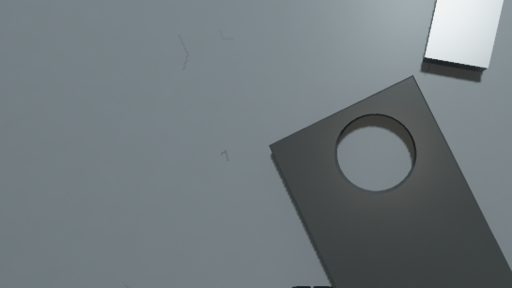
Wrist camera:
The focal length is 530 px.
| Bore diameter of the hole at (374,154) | 2.9cm |
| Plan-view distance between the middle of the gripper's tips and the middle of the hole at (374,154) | 4.1cm |
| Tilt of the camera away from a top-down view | 13° |
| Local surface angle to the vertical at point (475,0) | 90° |
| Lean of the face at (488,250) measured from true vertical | 90° |
